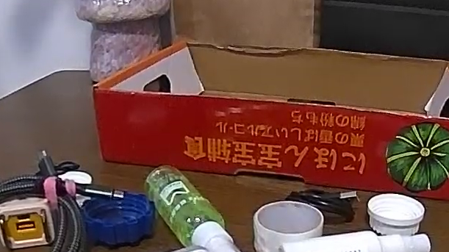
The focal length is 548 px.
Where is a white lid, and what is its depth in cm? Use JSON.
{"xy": [396, 213], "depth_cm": 38.5}
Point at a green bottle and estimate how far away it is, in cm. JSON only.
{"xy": [187, 213], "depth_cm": 36.2}
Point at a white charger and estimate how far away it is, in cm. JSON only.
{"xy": [25, 239], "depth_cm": 36.6}
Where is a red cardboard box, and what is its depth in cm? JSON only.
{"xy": [285, 147], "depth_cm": 45.3}
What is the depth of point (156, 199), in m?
0.392
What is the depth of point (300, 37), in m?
0.708
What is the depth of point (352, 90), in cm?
65.0
